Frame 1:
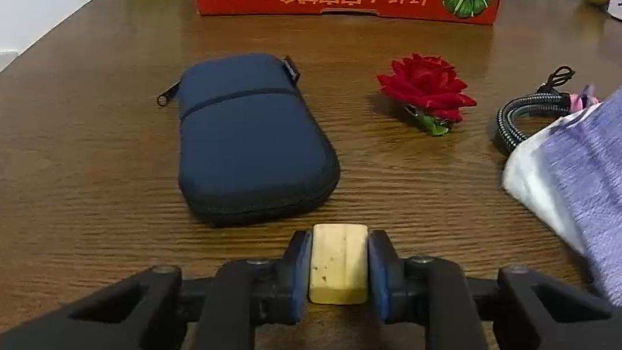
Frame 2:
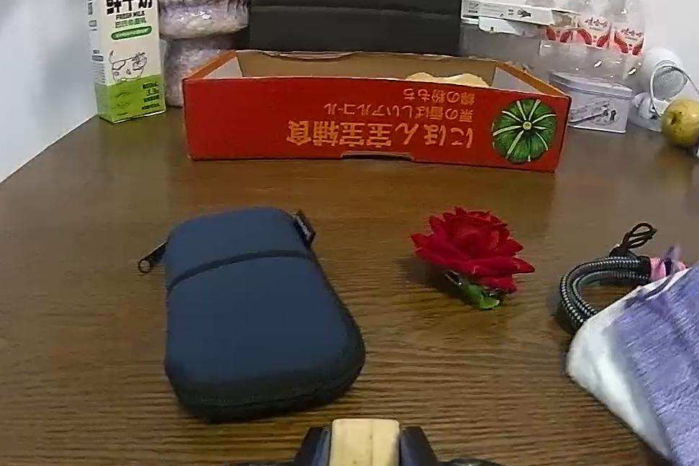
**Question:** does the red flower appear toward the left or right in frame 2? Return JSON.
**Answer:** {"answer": "right"}

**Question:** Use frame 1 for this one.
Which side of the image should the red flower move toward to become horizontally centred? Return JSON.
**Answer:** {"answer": "left"}

